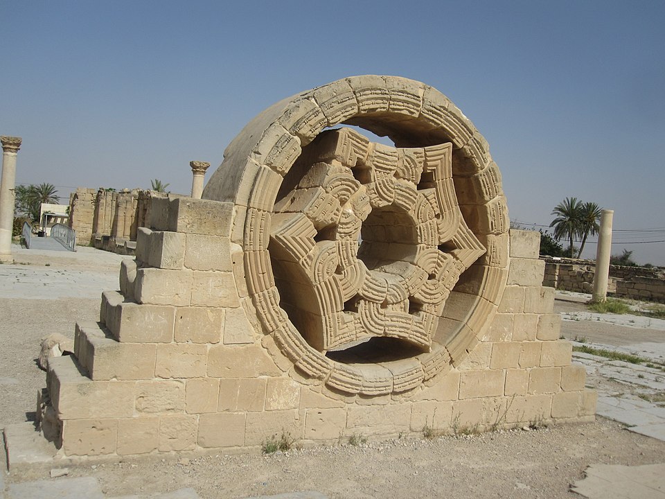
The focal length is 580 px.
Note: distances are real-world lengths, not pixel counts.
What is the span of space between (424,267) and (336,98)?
61.1 inches

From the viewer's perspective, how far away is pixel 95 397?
3605 millimetres

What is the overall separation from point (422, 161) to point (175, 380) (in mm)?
2525

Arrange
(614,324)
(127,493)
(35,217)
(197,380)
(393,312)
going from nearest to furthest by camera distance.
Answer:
(127,493), (197,380), (393,312), (614,324), (35,217)

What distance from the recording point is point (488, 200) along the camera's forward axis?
16.6 ft

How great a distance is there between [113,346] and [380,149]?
2399mm

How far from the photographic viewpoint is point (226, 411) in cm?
402

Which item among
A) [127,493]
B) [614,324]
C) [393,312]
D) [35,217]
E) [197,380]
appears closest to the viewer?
[127,493]

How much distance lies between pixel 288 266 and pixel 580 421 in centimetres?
337

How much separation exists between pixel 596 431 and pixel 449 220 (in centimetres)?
255

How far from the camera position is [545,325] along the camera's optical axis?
5422 mm

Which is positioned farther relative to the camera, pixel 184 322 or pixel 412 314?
pixel 412 314

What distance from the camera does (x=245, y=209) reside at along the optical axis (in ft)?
13.3

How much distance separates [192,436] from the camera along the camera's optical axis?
12.8ft

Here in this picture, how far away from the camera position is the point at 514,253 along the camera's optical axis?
5305 millimetres

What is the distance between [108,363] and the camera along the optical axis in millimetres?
3658

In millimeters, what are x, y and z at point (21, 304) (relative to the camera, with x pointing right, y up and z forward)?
(-5117, -905, 9586)

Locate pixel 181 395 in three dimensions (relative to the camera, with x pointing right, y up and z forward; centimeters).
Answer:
(-100, -97, 388)

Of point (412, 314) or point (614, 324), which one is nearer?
point (412, 314)

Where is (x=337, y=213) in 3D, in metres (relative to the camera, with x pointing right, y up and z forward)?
(0.03, 0.26, 4.33)

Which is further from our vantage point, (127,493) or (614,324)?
(614,324)

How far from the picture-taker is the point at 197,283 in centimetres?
394

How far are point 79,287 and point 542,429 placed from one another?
10.1m
